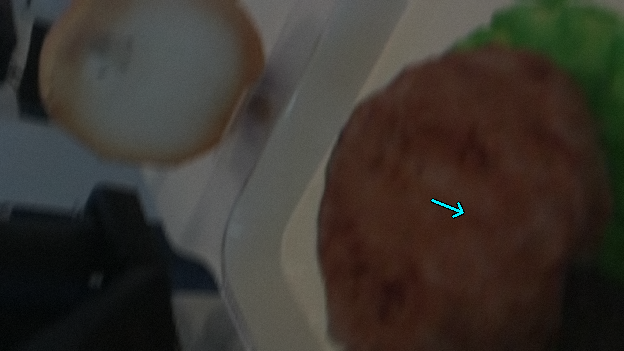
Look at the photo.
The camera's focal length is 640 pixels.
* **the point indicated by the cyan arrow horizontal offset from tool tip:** Right by 2.1cm.
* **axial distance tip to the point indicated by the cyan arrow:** 1.9cm.
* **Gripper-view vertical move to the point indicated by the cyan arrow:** Up.
